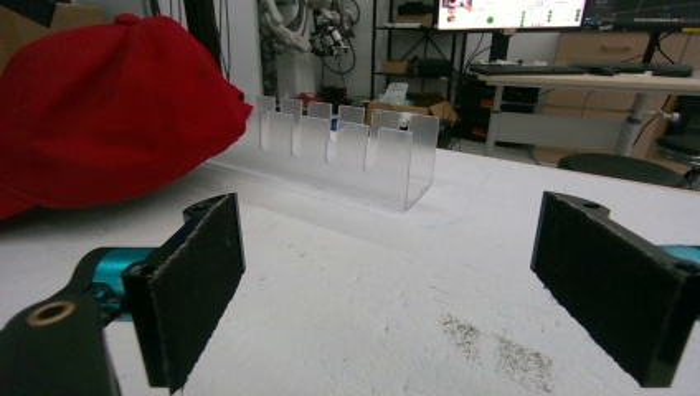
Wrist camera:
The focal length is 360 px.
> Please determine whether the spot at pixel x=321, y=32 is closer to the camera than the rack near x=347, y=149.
no
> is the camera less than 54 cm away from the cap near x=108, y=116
yes
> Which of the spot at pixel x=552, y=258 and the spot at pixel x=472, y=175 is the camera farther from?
The spot at pixel x=472, y=175 is more distant.
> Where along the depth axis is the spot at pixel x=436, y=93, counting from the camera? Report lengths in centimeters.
Depth: 286.2 cm.
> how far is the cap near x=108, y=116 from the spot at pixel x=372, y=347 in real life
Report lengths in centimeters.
Close to 23.4 cm.
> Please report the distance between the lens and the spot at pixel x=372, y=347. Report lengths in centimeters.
The camera is 16.8 cm from the spot at pixel x=372, y=347.
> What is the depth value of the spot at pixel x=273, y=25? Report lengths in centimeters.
281.1 cm from the camera.
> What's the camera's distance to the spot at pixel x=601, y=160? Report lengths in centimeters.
It's about 111.1 cm away.
